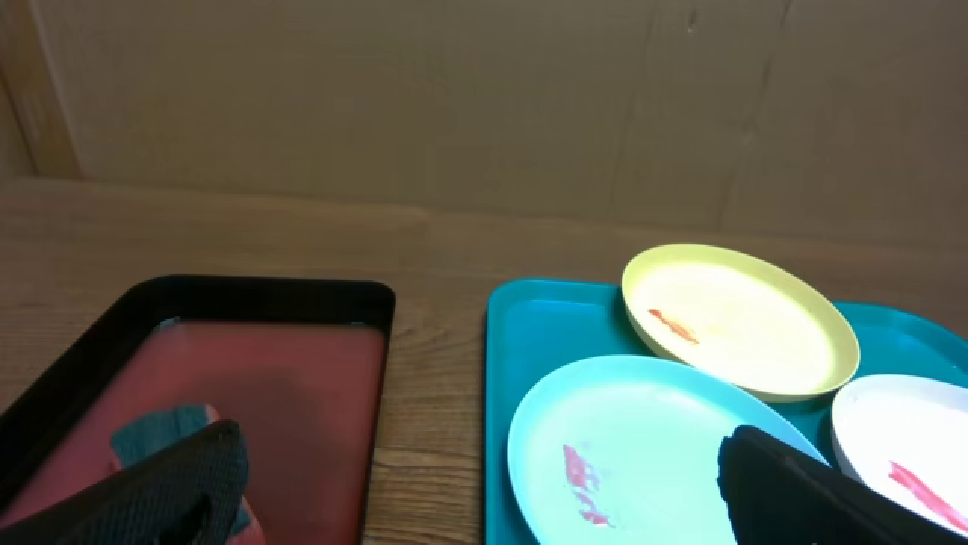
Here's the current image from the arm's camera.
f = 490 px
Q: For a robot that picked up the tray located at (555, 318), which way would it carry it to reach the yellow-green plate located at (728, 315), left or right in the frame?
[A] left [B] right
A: B
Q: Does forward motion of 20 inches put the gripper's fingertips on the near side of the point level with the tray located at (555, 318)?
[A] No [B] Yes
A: A
